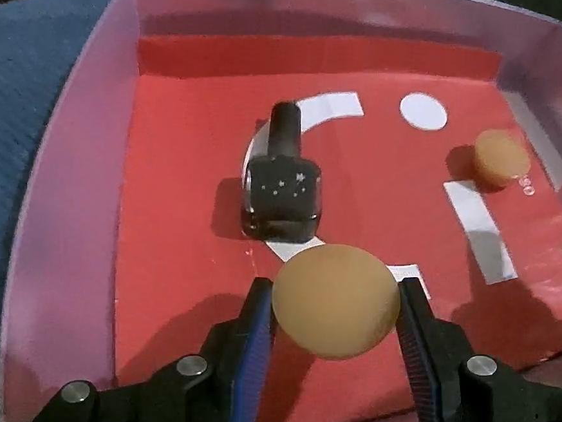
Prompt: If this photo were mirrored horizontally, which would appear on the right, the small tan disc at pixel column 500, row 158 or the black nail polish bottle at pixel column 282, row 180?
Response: The black nail polish bottle.

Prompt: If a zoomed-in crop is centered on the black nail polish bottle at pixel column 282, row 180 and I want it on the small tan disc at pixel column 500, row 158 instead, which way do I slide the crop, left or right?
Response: Right.

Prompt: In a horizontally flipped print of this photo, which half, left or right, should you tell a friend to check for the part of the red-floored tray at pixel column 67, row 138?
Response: Right.

